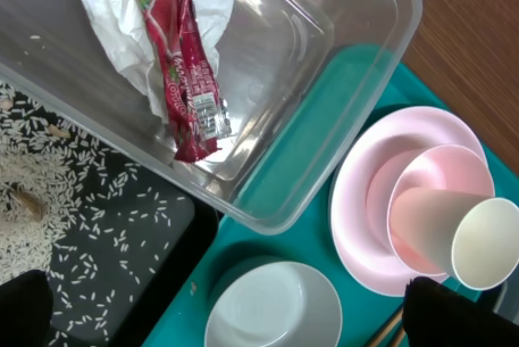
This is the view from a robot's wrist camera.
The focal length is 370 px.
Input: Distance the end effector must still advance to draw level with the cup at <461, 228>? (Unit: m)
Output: about 0.159 m
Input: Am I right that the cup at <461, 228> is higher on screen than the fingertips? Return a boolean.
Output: true
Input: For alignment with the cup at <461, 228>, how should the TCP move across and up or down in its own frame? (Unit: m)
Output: right 0.178 m; down 0.097 m
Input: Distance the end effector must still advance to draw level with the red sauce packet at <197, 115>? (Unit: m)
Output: about 0.187 m
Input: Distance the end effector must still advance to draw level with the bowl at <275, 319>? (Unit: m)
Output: about 0.174 m
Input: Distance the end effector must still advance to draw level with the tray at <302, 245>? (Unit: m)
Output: about 0.208 m
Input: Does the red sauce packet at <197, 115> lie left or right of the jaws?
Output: left
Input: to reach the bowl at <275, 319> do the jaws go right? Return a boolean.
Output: true
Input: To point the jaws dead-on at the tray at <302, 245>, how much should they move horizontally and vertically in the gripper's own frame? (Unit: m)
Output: right 0.069 m; down 0.153 m
